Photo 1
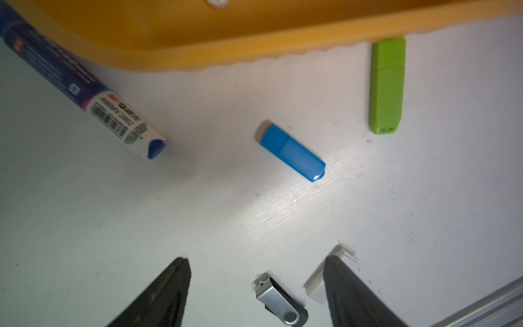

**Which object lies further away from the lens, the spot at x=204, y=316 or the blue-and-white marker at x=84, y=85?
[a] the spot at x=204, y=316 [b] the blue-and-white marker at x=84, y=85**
a

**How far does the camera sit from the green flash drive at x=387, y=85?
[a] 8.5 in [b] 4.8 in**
b

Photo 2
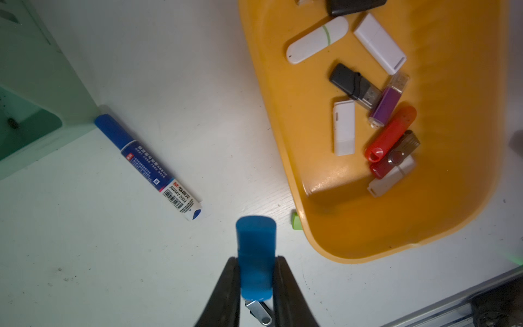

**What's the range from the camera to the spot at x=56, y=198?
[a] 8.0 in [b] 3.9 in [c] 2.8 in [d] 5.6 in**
a

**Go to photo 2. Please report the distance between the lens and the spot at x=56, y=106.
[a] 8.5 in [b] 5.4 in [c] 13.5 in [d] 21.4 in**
b

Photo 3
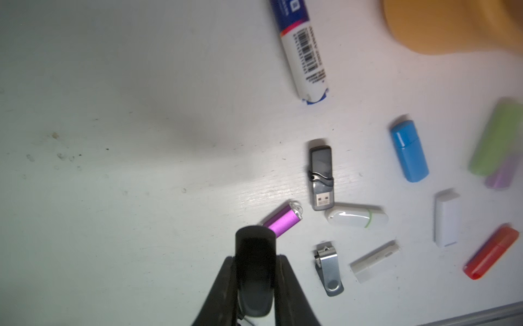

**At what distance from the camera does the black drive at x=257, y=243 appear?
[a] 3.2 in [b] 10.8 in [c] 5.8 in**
a

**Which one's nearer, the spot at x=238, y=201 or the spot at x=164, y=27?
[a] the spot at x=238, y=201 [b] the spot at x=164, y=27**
b

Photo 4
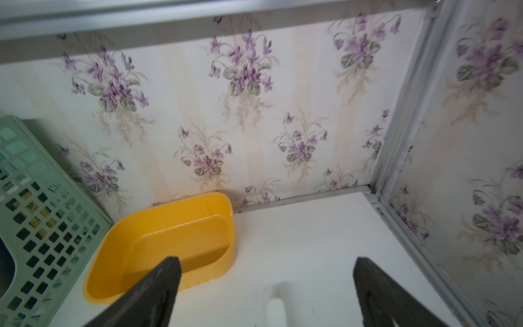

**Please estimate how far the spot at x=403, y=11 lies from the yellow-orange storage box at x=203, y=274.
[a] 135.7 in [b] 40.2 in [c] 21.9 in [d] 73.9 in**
c

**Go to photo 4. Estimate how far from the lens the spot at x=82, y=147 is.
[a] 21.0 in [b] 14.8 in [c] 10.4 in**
b

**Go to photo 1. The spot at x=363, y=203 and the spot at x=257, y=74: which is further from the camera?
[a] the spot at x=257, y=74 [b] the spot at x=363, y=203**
b

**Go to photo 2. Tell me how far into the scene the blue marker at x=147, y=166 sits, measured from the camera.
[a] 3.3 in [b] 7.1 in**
b

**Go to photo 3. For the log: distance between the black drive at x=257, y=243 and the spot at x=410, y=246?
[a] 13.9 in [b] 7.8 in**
b

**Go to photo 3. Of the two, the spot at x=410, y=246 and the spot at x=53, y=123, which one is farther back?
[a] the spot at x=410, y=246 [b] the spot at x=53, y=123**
a

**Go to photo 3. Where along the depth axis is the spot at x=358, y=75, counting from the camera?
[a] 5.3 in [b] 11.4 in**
a

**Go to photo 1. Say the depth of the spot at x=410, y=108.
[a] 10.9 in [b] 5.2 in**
b

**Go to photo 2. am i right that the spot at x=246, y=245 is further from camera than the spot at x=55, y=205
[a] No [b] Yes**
a

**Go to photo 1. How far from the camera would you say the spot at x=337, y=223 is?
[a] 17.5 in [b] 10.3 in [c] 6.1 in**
c

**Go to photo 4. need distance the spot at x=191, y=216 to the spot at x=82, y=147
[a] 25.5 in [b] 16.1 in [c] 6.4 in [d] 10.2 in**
d

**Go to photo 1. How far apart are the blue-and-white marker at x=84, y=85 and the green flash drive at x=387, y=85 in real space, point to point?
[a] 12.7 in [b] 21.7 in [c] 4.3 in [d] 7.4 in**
d

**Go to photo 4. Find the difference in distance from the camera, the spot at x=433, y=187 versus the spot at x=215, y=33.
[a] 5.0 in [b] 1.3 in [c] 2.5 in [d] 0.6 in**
c

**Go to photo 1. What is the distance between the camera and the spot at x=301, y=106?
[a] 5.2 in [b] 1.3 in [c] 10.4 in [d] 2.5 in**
a

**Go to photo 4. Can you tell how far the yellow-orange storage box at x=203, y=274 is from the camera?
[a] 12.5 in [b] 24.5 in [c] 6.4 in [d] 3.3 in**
a

